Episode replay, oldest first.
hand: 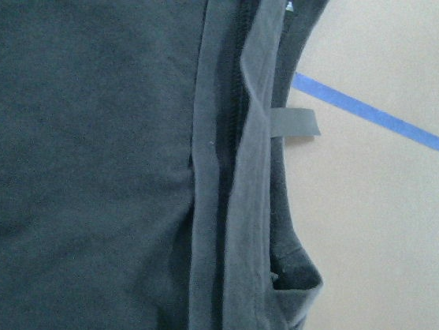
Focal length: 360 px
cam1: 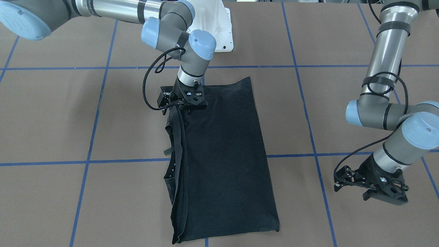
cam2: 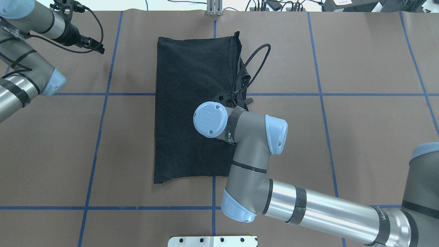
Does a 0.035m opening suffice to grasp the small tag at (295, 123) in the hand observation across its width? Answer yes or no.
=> Yes
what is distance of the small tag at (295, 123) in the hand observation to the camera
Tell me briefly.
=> Looks like 0.204m.
